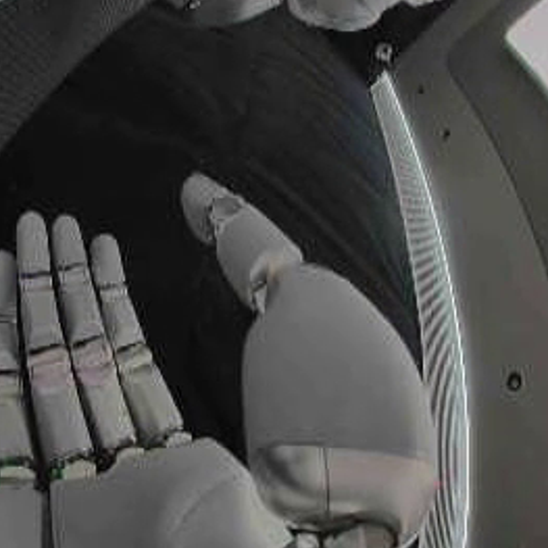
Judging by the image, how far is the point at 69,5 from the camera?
205 millimetres

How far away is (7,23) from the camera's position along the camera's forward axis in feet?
0.41

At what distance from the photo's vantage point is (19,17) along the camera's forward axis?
13.5cm

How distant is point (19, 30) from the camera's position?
144 millimetres

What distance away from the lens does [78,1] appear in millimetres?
217

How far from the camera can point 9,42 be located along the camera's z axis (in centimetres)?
13.8

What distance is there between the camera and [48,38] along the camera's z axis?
19.9 centimetres

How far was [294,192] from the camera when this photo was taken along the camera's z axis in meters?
1.17

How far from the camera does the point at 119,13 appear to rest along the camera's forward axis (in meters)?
0.37
